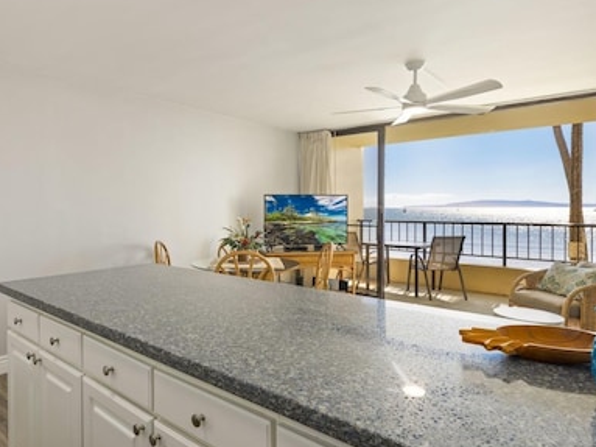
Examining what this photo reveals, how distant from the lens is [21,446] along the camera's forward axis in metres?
1.81

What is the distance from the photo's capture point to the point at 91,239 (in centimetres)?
374

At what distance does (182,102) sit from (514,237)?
5.47m

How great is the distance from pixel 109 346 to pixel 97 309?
8.5 inches

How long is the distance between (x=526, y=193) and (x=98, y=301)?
746 centimetres

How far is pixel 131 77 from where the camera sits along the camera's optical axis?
356 centimetres

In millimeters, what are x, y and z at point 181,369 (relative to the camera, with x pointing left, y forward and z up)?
(301, 1093, -371)

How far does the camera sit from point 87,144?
12.1ft

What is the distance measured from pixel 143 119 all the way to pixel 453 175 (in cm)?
601

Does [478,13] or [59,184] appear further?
[59,184]

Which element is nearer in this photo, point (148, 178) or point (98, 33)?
point (98, 33)

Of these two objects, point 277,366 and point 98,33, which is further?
point 98,33

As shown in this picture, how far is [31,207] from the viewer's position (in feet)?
10.8

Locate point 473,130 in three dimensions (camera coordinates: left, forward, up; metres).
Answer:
(-2.20, 5.96, 1.21)

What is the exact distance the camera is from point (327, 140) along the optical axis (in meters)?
6.29

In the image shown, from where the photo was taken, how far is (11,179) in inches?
124

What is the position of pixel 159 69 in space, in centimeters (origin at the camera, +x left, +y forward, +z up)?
(114, 341, 126)

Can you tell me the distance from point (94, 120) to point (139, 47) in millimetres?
1175

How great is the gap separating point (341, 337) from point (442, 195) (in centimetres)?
762

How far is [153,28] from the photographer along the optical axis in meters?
2.63

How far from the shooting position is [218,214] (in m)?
5.22

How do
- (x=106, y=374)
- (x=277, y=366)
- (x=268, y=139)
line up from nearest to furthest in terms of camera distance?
(x=277, y=366) → (x=106, y=374) → (x=268, y=139)

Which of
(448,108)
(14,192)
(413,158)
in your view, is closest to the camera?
(14,192)
